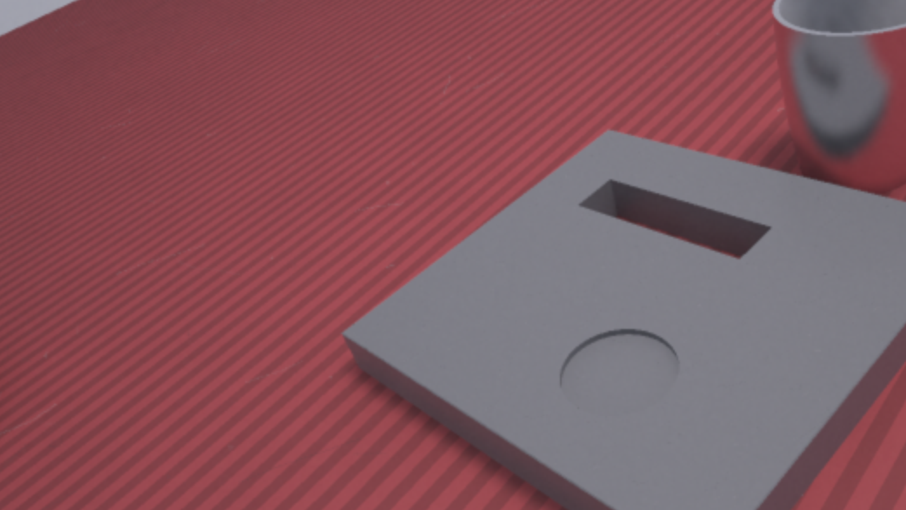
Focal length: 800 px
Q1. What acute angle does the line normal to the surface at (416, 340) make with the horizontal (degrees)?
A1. 90

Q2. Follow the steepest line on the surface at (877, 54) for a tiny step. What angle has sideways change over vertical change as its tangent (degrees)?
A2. 2

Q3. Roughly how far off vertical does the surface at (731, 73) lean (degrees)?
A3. 90

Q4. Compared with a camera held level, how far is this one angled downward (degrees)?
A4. 34

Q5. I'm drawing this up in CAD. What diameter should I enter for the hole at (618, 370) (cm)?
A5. 5

